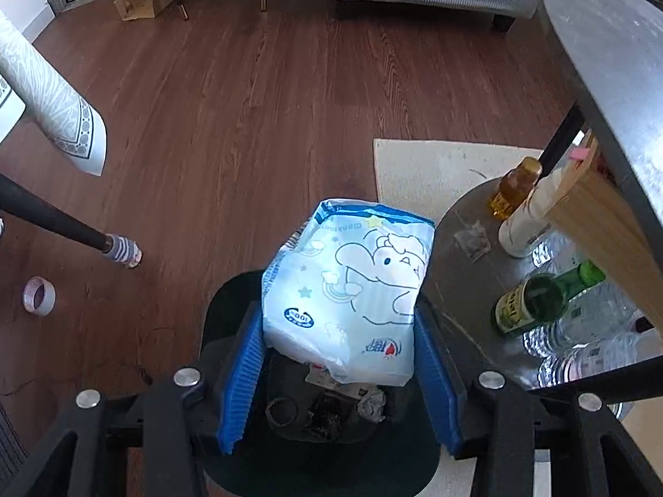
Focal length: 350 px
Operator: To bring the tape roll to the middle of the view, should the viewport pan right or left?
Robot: left
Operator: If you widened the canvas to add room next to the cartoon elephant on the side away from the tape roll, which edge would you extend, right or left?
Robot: right
